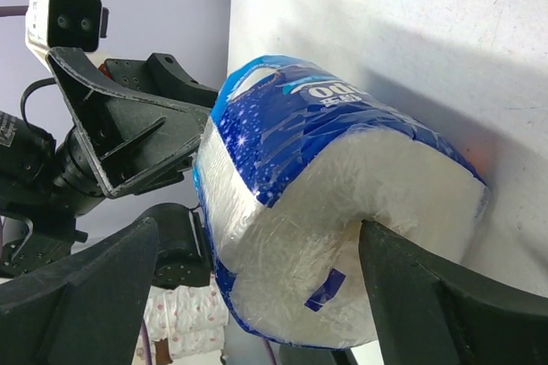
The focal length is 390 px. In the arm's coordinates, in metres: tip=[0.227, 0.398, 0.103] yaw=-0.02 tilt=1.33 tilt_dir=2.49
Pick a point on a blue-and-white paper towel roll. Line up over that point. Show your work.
Blue-and-white paper towel roll: pixel (317, 161)
Where the gripper would land: (257, 225)
Error right in the picture ≈ 0.025 m
Error up in the picture ≈ 0.030 m
Picture right, in the arm's axes = (cos(yaw), sin(yaw)) = (cos(-0.02), sin(-0.02)) = (1.000, -0.020)
Picture up, in the arm's axes = (-sin(yaw), cos(yaw)) = (0.020, 1.000)
Move = error right * picture right + error up * picture up = 0.025 * (1.000, -0.020) + 0.030 * (0.020, 1.000) = (0.026, 0.029) m
Target = tip + move = (0.227, 0.398) + (0.026, 0.029) = (0.253, 0.427) m
Distance to move = sqrt(0.026^2 + 0.029^2) = 0.039 m
Lined up before moving (within 0.02 m)? 0.039 >= 0.02, so no
